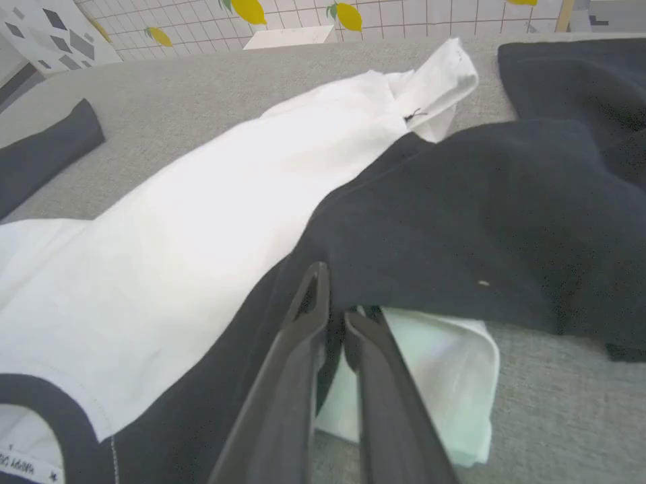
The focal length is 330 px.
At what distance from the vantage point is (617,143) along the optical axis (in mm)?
147

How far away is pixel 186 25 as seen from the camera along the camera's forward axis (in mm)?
895

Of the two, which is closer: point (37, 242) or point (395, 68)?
point (37, 242)

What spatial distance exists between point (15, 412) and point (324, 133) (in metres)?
0.185

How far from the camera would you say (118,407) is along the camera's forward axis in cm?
12.9

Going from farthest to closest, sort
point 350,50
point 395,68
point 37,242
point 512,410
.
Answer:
1. point 350,50
2. point 395,68
3. point 37,242
4. point 512,410

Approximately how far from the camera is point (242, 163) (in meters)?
0.171

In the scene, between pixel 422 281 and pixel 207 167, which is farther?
pixel 207 167

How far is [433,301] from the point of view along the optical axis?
4.75 inches

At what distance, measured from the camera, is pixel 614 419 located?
102 mm

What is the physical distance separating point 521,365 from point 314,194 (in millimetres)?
113

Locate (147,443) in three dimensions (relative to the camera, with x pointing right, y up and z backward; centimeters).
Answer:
(-6.4, -7.4, -11.9)

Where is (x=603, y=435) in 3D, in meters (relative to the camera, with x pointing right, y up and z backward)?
(0.088, -0.061, -0.100)

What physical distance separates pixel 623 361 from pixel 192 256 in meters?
0.174

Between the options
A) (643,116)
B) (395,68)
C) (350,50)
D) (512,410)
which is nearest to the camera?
(512,410)

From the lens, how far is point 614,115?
161 mm

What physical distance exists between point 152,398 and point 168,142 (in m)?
0.196

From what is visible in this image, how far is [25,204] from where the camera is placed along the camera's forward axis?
262 millimetres

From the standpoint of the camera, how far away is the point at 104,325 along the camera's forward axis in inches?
5.74

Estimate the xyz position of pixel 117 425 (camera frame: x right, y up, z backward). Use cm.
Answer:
(-7.9, -7.1, -12.5)

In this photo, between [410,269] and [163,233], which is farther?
[163,233]

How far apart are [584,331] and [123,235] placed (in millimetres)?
195

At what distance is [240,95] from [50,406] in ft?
0.780
